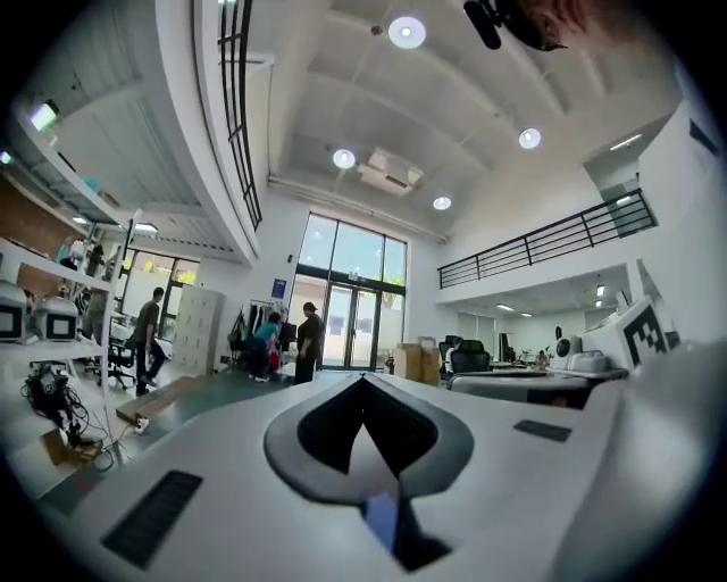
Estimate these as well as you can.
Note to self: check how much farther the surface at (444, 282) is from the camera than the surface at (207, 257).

2.51 m

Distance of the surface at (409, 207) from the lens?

5.91 m

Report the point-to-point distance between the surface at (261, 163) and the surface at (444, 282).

6.70 m

